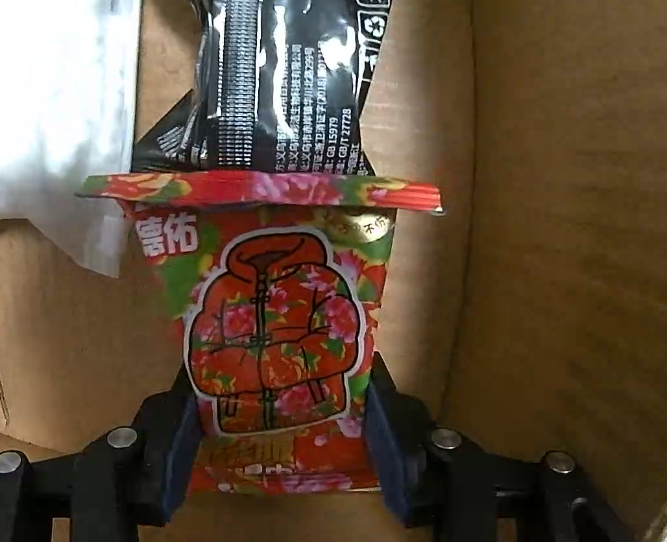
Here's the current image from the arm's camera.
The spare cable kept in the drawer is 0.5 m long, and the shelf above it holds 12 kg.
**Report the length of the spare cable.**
0.5 m

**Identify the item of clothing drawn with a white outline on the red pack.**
A puffy zip-up jacket

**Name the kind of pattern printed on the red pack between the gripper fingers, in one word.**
Floral

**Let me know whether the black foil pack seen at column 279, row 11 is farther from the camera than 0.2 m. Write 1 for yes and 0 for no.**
0

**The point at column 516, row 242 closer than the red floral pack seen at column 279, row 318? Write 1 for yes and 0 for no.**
0

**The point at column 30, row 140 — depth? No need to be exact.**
about 0.07 m

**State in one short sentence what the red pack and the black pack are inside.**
They are inside a cardboard box.

